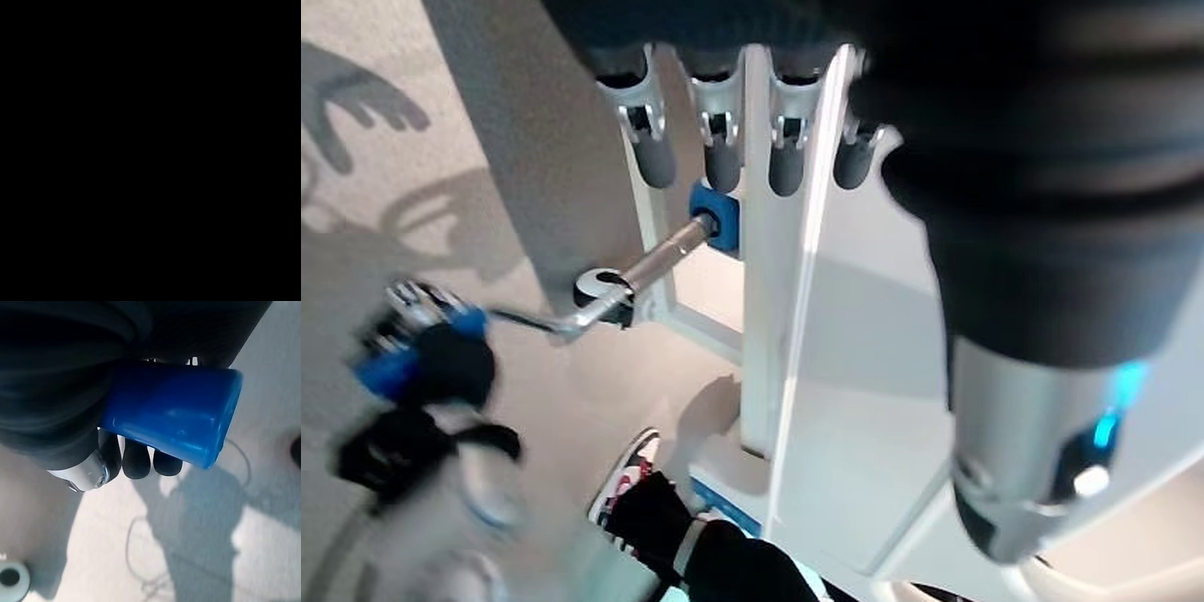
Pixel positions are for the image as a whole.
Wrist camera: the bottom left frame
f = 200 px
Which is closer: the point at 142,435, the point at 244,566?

the point at 142,435

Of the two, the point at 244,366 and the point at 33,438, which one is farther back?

the point at 244,366

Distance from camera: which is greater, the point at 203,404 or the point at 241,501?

the point at 241,501

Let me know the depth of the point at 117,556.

0.404 m

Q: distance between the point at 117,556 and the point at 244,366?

0.453 m

